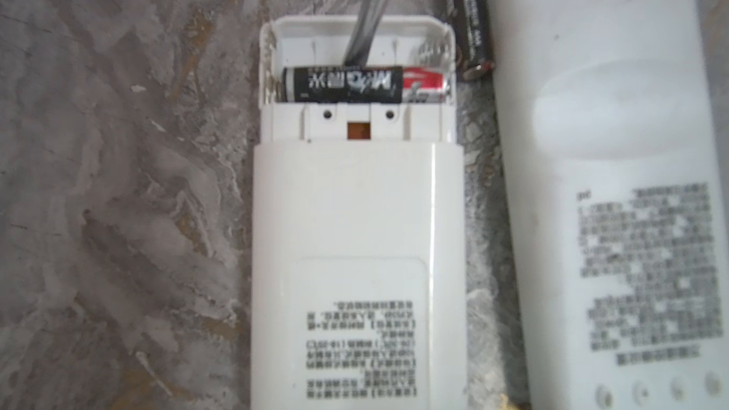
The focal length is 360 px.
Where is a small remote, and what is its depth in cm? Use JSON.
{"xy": [356, 246], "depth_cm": 8.7}
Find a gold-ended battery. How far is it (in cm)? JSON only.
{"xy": [467, 1], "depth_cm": 9.6}
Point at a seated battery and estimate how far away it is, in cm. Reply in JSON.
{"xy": [343, 84], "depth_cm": 9.3}
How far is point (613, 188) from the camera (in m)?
0.085
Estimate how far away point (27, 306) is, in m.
0.102
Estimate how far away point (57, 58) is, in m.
0.105
